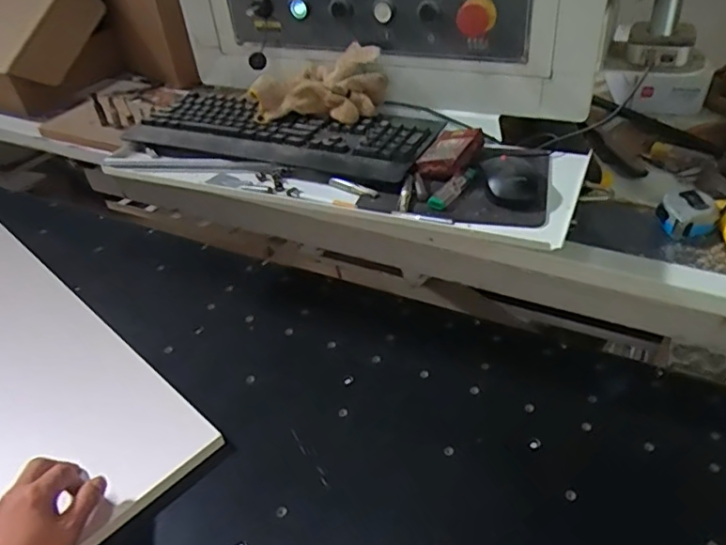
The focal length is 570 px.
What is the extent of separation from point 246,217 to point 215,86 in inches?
15.12

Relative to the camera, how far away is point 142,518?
2.128 ft

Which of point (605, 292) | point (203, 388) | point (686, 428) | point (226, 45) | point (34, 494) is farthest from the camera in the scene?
point (605, 292)

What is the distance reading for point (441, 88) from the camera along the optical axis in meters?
0.800

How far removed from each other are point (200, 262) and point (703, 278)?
0.793 metres

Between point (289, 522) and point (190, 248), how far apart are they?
1.932ft

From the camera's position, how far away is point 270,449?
0.704 m

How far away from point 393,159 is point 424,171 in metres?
0.043

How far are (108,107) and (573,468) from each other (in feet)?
3.404

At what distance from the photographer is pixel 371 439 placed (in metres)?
0.699

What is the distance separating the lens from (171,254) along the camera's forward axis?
105.9 centimetres

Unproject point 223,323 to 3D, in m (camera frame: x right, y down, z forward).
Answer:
(-0.215, 0.079, 0.901)

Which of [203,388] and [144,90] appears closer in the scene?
[203,388]

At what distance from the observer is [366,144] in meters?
0.742

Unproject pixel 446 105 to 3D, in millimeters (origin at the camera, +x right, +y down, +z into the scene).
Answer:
(122, -242, 825)

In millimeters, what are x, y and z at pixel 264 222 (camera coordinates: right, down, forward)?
(-232, -119, 1370)

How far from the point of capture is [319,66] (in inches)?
32.64

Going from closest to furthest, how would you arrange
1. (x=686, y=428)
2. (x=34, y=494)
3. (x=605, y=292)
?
(x=34, y=494)
(x=686, y=428)
(x=605, y=292)

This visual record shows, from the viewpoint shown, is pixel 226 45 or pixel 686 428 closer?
pixel 686 428

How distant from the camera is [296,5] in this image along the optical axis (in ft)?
2.560

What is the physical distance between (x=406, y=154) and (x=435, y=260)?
0.521 metres

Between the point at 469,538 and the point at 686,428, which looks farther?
the point at 686,428

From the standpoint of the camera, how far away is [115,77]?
4.733 ft
